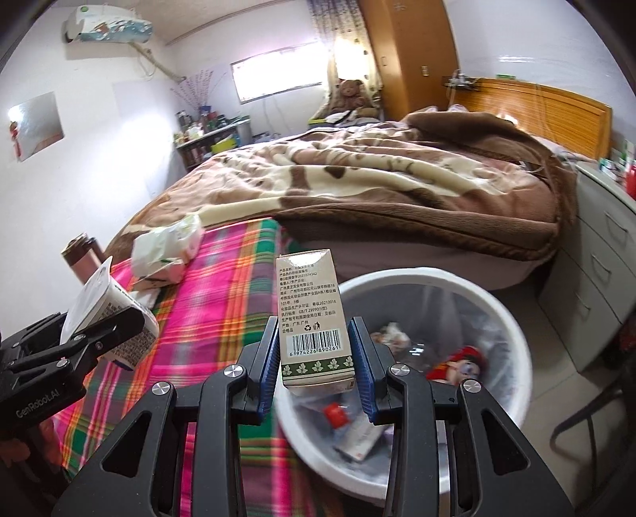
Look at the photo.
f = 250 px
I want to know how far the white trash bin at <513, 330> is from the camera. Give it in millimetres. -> approximately 173 mm
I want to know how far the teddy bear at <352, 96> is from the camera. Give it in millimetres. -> approximately 2003 mm
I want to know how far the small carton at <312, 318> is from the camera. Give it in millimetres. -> approximately 106 mm
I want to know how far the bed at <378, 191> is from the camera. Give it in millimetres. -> approximately 581 mm
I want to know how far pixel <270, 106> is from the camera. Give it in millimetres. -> approximately 2222 mm
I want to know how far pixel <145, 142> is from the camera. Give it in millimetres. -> approximately 1580 mm
